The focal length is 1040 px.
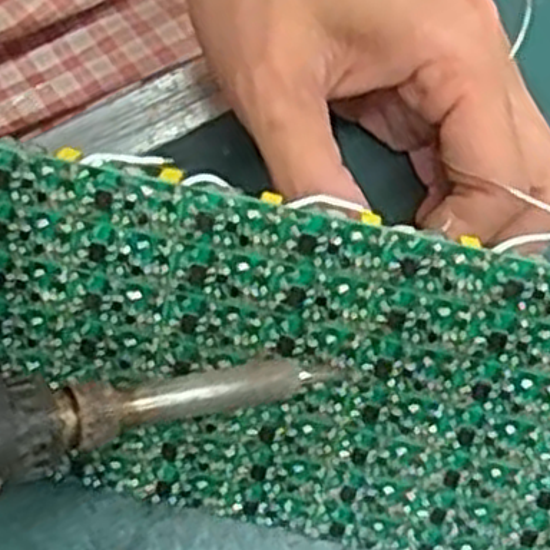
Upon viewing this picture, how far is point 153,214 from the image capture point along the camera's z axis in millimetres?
240

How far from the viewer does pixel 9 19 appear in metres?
0.392

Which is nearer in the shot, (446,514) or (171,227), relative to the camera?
(171,227)

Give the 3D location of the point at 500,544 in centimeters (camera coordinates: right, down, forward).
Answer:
(5.9, 7.1, 27.5)

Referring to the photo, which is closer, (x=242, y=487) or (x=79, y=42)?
(x=242, y=487)

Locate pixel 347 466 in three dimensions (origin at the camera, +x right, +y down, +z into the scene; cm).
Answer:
(1.9, 4.9, 27.0)

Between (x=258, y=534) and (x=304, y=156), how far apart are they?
0.367ft

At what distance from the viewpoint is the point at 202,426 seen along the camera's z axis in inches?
10.63

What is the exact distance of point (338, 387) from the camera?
0.257 meters

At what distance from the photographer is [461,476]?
0.265m

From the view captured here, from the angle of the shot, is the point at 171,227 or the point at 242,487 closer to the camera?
the point at 171,227

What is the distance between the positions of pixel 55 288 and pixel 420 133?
4.24 inches

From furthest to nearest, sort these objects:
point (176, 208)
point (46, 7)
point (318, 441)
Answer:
point (46, 7) → point (318, 441) → point (176, 208)

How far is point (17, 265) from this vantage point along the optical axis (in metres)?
0.252

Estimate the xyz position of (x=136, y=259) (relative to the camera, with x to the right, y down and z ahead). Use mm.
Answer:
(-33, -4, 247)

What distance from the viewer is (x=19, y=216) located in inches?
9.66

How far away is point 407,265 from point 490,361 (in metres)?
0.032

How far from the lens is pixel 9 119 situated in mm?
422

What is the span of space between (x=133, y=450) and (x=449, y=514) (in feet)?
0.278

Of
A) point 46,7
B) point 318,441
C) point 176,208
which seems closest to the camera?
point 176,208

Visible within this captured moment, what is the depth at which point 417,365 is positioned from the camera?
251 mm

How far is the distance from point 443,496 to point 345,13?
0.125 m
